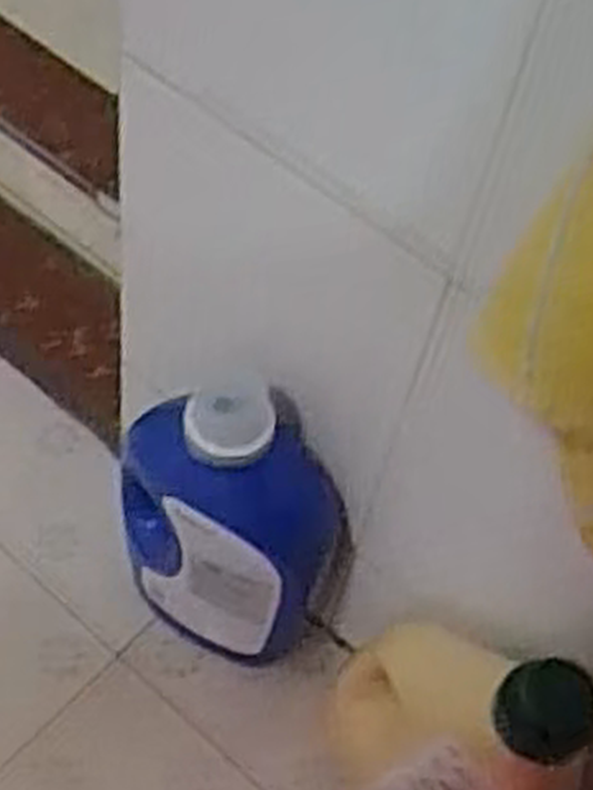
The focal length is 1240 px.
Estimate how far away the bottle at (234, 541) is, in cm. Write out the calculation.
Endpoints: (237, 382), (237, 661)
Physical size ≈ 21.2 cm
Apparent size = 661 − 382 = 279 px
Distance = focal length × physical size ÷ apparent size = 1240 × 21.2 ÷ 279 = 94.2 cm
